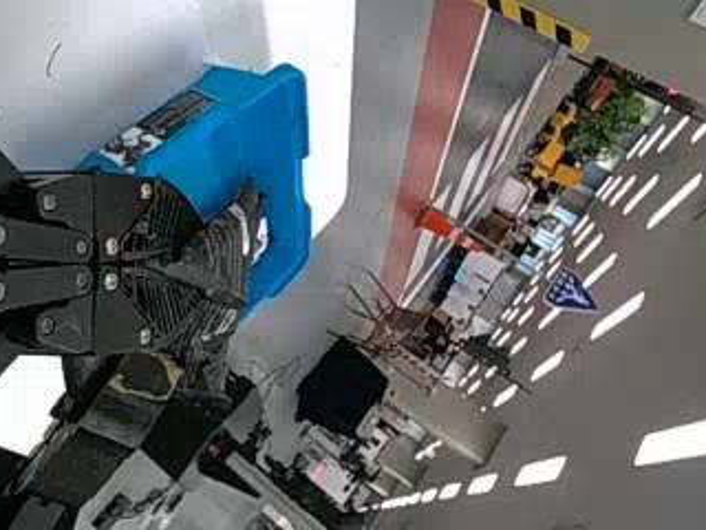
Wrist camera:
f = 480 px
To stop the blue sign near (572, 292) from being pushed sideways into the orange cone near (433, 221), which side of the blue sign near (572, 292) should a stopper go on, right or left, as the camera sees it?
left
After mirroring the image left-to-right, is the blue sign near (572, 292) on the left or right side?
left
